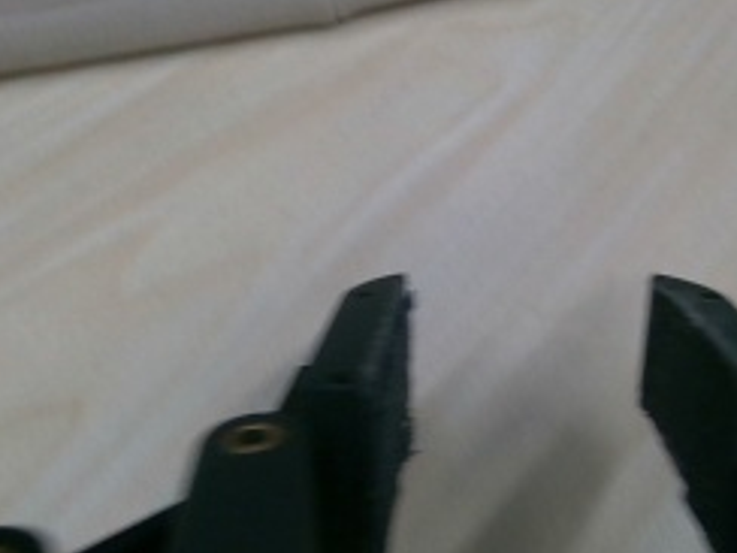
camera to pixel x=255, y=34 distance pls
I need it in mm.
173
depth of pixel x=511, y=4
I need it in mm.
173
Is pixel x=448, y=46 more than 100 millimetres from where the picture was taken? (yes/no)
Yes
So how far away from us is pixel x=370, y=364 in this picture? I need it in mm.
75
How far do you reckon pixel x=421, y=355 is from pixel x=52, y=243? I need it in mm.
79
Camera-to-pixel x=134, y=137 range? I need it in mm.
158
